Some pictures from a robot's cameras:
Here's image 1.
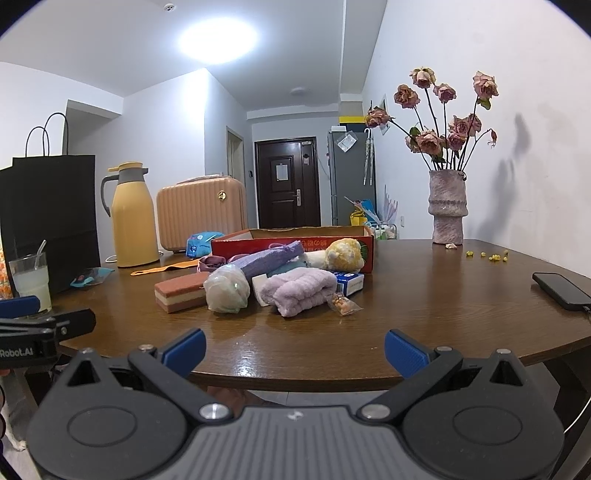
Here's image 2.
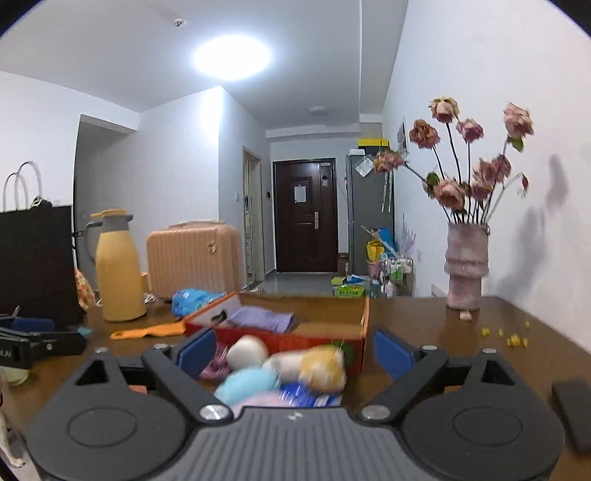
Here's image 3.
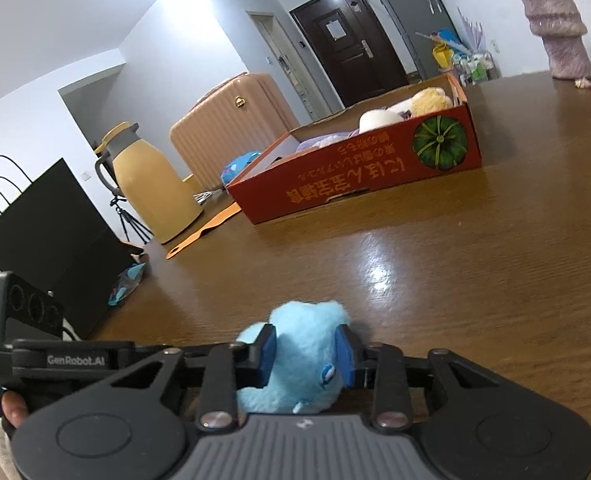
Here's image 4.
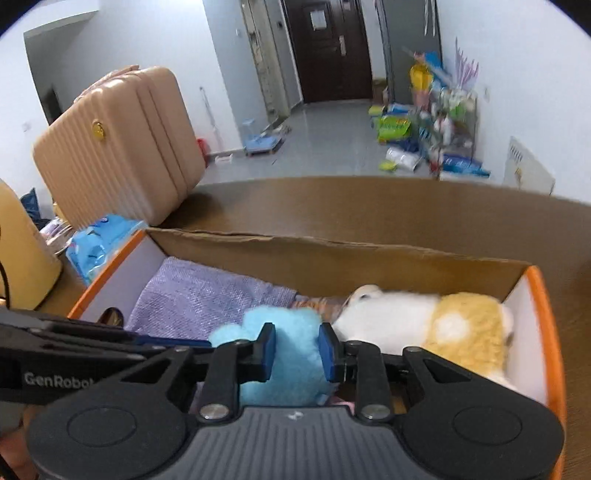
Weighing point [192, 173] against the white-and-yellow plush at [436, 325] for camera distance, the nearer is the white-and-yellow plush at [436, 325].
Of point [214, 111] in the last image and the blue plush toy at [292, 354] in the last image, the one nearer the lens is the blue plush toy at [292, 354] in the last image.
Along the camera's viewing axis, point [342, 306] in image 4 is 0.19 metres out.
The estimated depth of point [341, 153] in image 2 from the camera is 4.71 metres.
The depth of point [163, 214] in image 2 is 3.11 metres.
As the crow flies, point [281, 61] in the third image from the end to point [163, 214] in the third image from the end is 2.29 metres.
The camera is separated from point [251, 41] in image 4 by 2.38 metres.
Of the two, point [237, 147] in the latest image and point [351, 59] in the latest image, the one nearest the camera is point [237, 147] in the latest image.
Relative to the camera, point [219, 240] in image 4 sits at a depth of 0.22 metres.
